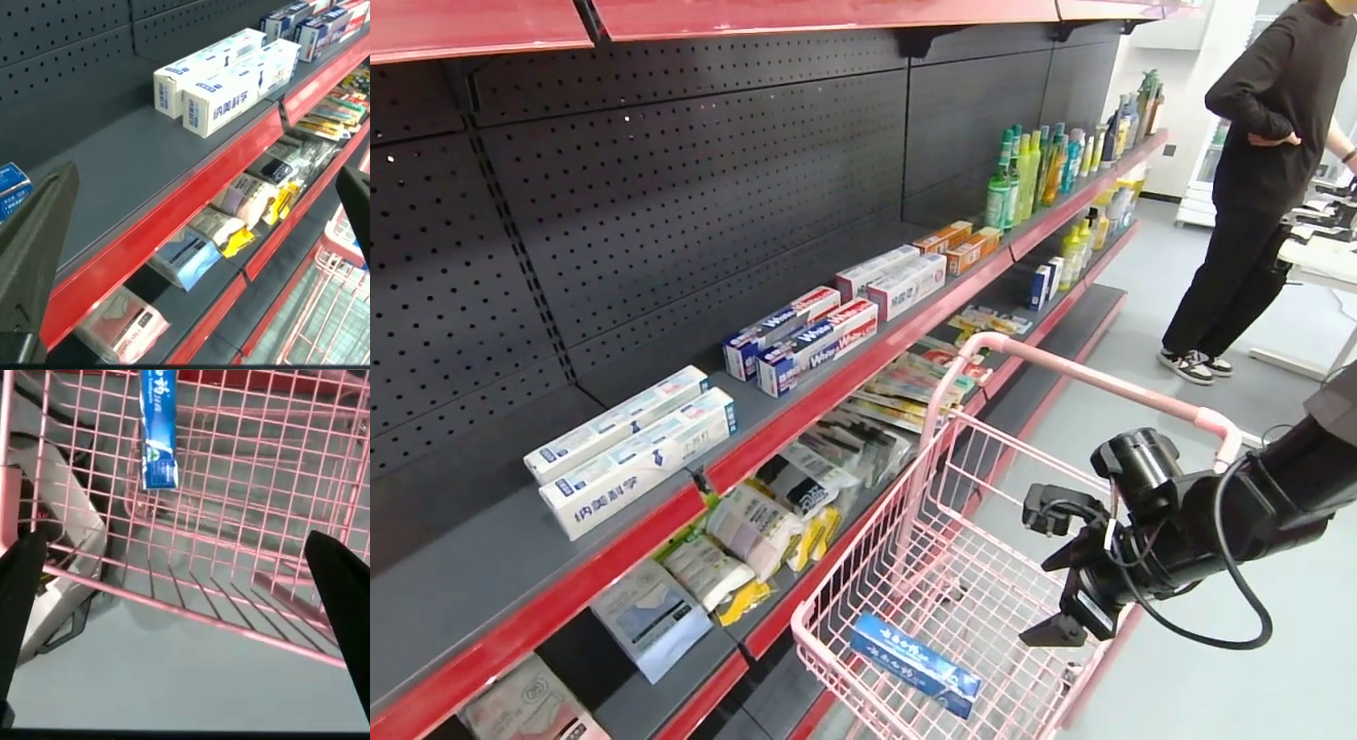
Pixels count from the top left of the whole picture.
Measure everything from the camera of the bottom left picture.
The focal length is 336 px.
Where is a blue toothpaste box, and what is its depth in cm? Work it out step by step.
Location: (157, 427)
Opposite edges: (143, 429), (175, 429)
Size in the image = 175 - 143 = 32 px
True size ≈ 3.2 cm
Depth = focal length × true size / size in the image = 336 × 3.2 / 32 = 33.6 cm
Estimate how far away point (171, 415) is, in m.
0.328
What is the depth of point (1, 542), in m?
0.278
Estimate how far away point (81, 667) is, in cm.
102.9
